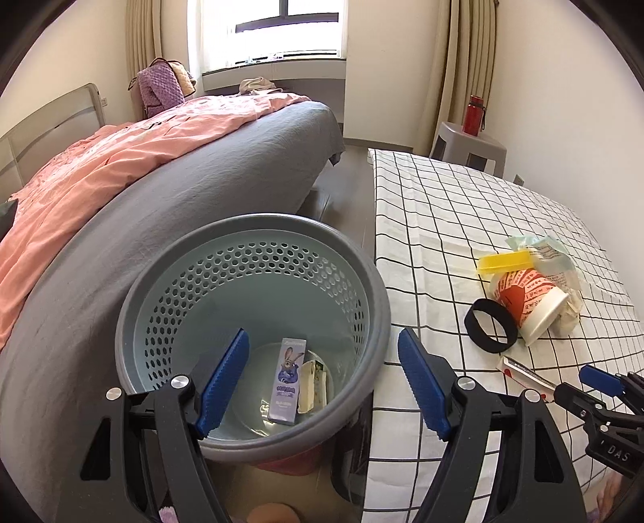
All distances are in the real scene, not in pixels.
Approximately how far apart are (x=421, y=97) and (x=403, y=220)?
5.729 ft

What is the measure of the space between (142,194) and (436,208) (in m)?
0.480

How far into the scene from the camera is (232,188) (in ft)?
1.351

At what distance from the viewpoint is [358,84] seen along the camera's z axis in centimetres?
144.6

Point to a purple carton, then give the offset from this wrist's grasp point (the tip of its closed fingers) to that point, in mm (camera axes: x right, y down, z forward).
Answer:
(287, 386), offset (-56, 143, 234)

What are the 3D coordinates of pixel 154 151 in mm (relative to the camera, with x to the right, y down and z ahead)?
(-344, -253, 373)

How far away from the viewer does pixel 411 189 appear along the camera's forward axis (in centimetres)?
38.4

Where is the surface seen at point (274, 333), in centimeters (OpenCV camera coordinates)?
(-8.6, 10.3, 42.2)

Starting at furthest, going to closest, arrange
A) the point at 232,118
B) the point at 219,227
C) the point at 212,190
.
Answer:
the point at 232,118 > the point at 212,190 > the point at 219,227

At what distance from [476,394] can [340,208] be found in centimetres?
120.7

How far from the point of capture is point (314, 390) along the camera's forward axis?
36.2cm

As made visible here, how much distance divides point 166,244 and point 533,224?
2.118 feet

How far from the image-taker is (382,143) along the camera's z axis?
5.775 ft

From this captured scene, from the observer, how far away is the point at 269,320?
40.1 centimetres

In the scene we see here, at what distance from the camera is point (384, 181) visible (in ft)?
1.234

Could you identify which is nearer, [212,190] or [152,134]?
[212,190]

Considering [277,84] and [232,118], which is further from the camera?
[277,84]

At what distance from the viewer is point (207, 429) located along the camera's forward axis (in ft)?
0.198
